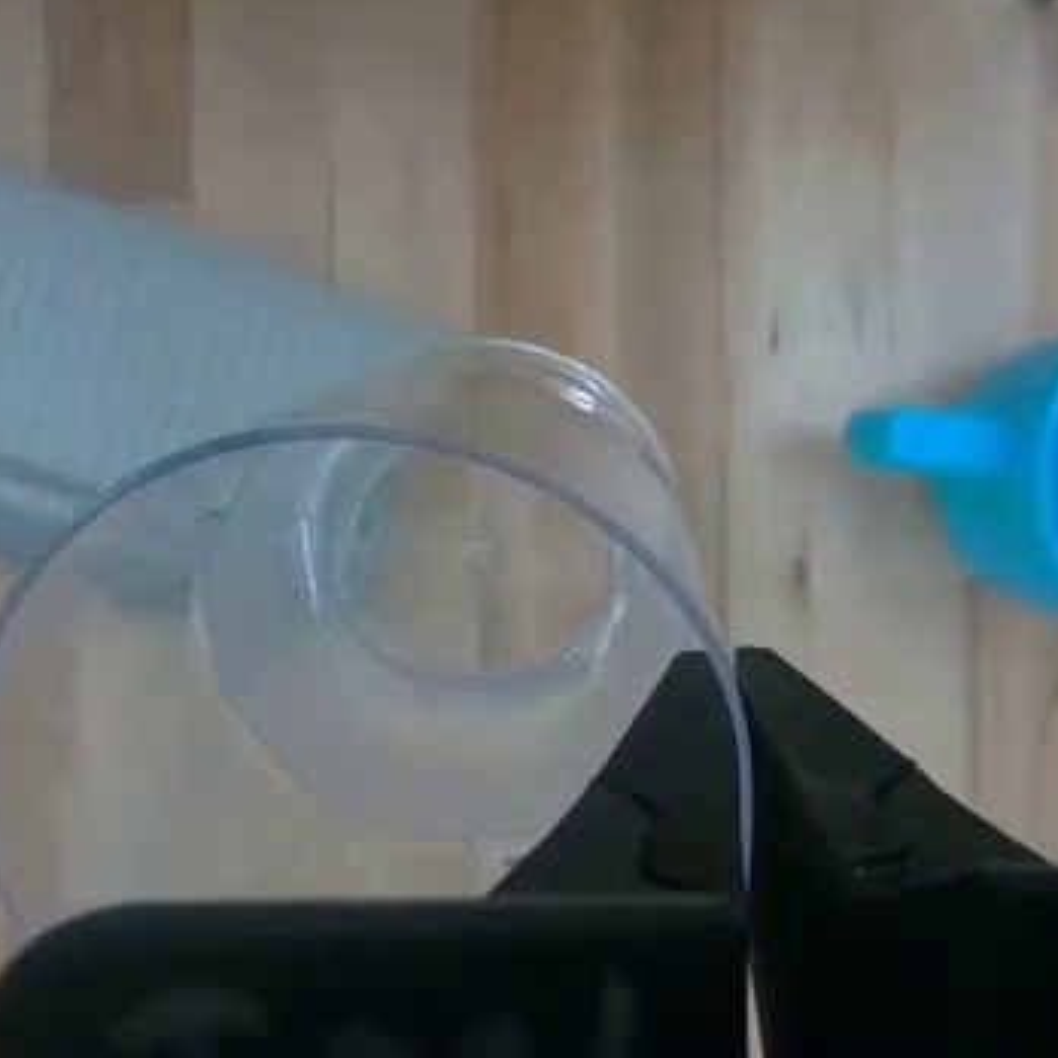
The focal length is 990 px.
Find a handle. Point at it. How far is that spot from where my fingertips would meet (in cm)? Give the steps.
Where the fingertips would meet: pixel (707, 685), depth ~ 10.9 cm
Handle: pixel (901, 439), depth ~ 23.2 cm
Forward = object depth - fingertip depth = 23.2 - 10.9 = 12.3 cm
Right of the fingertips ~ 5.8 cm
Down from the fingertips ~ -3.7 cm
Total distance = sqrt(forward**2 + right**2 + down**2) = sqrt(12.3**2 + 5.8**2 + (-3.7)**2) = 14.1 cm
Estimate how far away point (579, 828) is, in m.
0.066
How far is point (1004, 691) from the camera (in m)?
0.313
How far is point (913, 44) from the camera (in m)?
0.305
